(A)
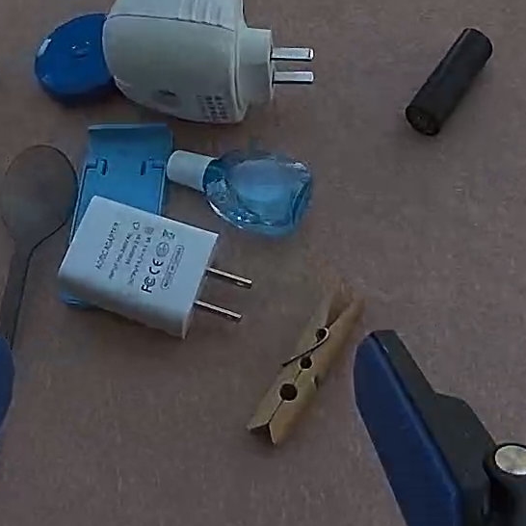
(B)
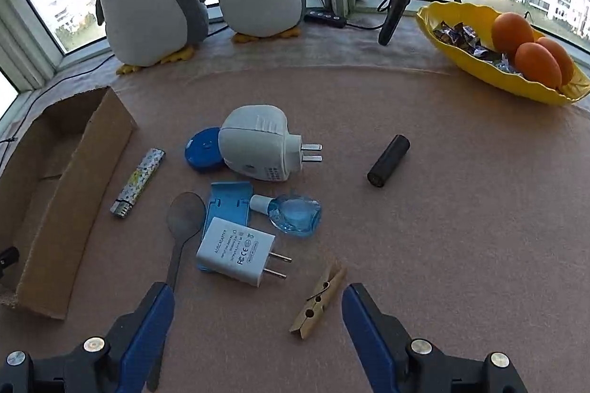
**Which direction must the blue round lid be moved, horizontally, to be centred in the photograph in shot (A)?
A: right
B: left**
A

